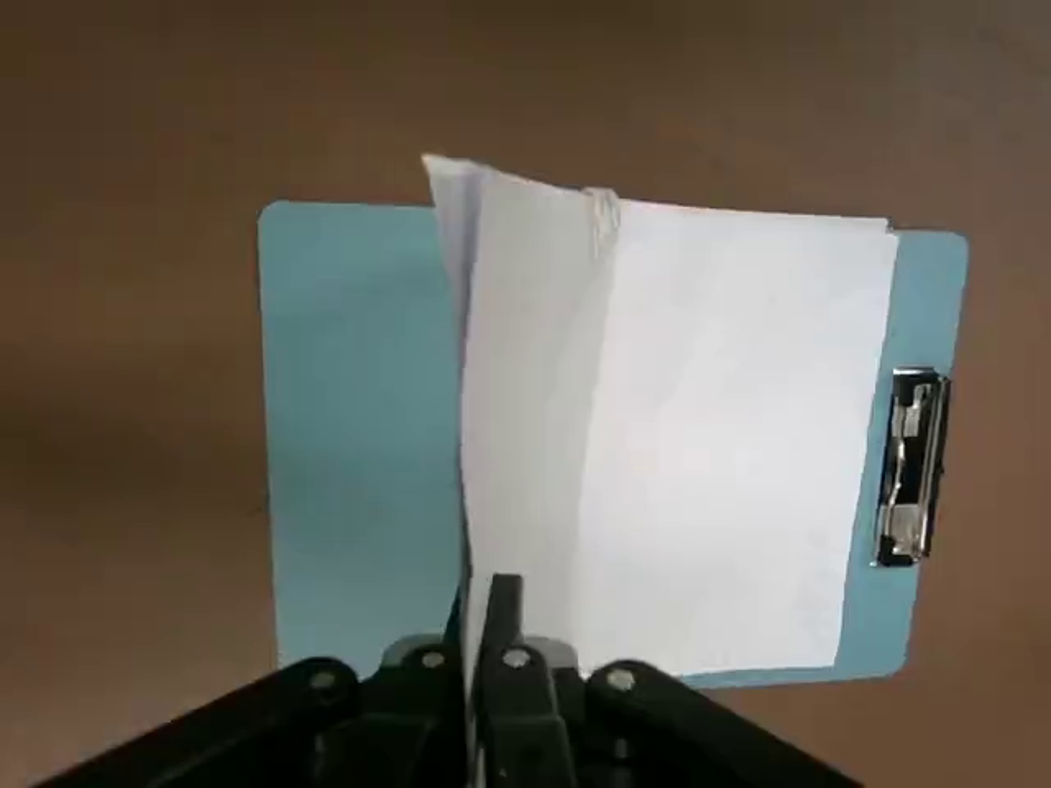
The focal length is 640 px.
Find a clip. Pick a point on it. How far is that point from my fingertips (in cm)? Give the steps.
Where the fingertips would meet: at (494, 609), depth ≈ 15.6 cm
Clip: at (912, 470), depth ≈ 30.3 cm
Forward = object depth - fingertip depth = 30.3 - 15.6 = 14.7 cm
Right of the fingertips ≈ 19.2 cm
Down from the fingertips ≈ -1.8 cm
Total distance = √(forward² + right² + down²) = √(14.7² + 19.2² + (-1.8)²) = 24.2 cm
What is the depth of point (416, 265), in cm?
25.8
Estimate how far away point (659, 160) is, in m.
0.26
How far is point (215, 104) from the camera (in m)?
0.24
